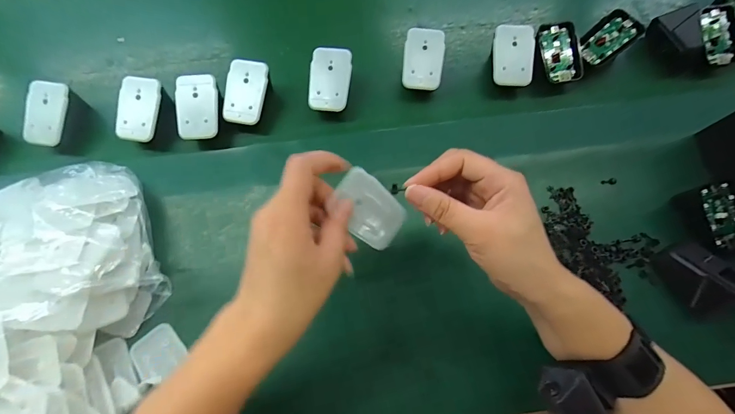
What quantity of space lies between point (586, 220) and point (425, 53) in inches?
9.69

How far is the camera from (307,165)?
21.8 centimetres

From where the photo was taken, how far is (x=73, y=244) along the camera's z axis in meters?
0.294

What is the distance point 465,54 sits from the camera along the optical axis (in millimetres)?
428

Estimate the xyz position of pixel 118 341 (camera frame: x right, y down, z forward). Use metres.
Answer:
(-0.229, 0.124, 0.321)

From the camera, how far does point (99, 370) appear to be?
304mm

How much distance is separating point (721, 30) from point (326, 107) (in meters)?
0.456

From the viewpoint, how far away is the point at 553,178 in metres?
0.376

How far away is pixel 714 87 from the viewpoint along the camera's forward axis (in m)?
0.403

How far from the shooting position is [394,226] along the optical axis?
0.296m

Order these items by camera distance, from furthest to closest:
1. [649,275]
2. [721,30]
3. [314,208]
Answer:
[721,30] > [649,275] > [314,208]

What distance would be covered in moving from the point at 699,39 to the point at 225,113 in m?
0.541

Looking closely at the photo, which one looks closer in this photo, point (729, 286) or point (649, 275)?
point (729, 286)

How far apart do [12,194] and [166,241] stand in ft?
0.437

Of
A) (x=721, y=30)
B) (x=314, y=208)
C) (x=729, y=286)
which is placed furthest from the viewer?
(x=721, y=30)

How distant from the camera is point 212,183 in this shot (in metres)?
0.376

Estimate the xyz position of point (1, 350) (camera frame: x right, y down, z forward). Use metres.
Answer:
(-0.283, 0.111, 0.270)

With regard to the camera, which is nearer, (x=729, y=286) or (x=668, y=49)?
(x=729, y=286)

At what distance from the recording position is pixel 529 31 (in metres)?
0.386

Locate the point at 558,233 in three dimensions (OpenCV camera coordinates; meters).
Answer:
(0.196, 0.028, 0.357)

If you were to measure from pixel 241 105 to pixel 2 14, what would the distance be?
48.2 centimetres

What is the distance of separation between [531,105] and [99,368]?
0.518 m

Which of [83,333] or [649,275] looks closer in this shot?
[83,333]
